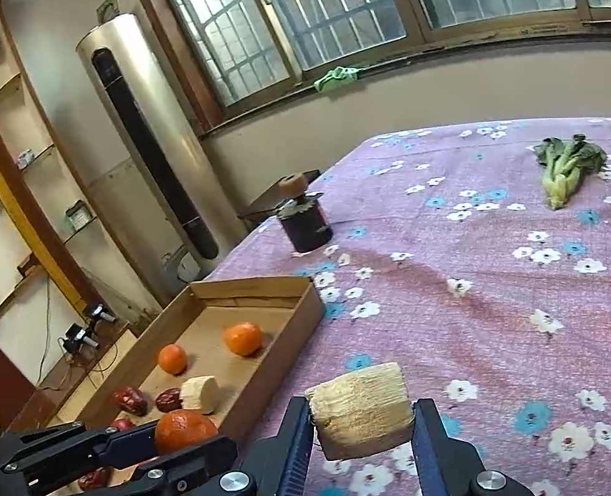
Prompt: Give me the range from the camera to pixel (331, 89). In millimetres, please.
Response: Around 1496 mm.

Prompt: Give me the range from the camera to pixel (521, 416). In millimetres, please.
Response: Around 187 mm.

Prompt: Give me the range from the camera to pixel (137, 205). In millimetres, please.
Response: Around 2192 mm.

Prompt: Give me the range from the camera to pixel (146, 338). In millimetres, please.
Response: Around 424 mm.

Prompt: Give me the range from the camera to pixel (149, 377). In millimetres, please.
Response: Around 404 mm.

